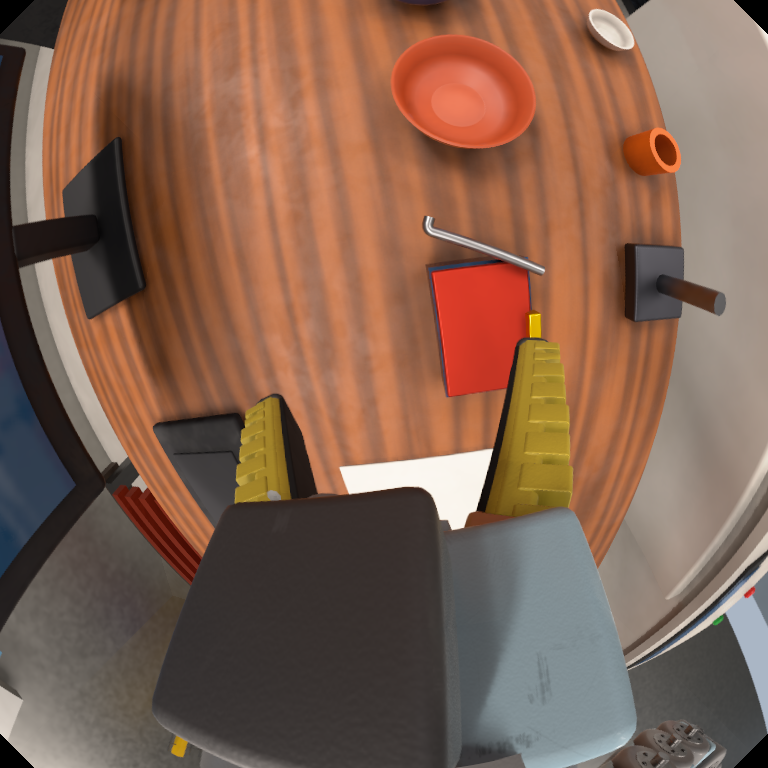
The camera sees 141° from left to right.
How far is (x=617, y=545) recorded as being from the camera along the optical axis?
773 millimetres

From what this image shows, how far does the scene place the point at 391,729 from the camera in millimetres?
13

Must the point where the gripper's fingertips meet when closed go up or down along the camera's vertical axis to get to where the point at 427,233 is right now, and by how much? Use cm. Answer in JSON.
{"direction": "up", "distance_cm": 13.2}

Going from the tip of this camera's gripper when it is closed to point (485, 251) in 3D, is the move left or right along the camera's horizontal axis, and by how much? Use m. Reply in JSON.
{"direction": "right", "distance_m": 0.080}

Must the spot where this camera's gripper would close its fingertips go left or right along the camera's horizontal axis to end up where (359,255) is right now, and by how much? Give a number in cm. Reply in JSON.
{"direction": "left", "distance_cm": 3.4}

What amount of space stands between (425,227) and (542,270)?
112mm

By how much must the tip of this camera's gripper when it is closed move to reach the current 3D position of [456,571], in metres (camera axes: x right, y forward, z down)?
(0.004, -0.099, 0.026)

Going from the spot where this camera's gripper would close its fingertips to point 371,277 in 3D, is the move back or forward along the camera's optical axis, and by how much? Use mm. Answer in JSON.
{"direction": "forward", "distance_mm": 193}

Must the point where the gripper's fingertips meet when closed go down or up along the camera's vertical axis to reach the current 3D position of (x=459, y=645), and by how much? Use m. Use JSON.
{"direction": "down", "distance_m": 0.033}

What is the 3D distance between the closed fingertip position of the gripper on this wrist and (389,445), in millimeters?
302

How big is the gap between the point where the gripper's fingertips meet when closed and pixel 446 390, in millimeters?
201

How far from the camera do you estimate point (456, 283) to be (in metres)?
0.28

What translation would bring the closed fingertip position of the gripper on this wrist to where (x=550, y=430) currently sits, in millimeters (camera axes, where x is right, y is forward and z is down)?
(40, -63, 9)

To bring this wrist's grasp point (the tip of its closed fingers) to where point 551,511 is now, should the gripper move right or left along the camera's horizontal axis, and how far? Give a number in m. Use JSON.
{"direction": "right", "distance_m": 0.022}

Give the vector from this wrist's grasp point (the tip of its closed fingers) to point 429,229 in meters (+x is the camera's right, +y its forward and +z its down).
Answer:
(0.031, 0.097, -0.134)

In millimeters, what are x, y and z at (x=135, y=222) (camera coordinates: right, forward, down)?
(-357, 306, -232)

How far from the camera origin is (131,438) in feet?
1.59

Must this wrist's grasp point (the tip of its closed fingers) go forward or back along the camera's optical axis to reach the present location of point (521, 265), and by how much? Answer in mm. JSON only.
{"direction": "forward", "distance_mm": 104}
